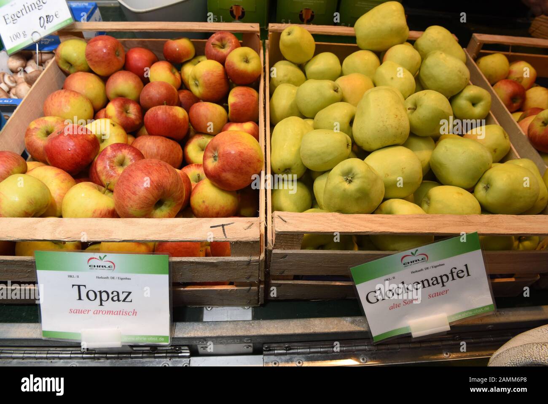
Measured across, the red and yellow apple at (149, 190) comes to 8 cm.
At its longest, the white price card at (425, 287) measures roughly 14 cm.
The wooden slat at (162, 27) has a depth from the camera of 71 cm.
Lengthwise, the wooden slat at (162, 27) comes in at around 35 cm.
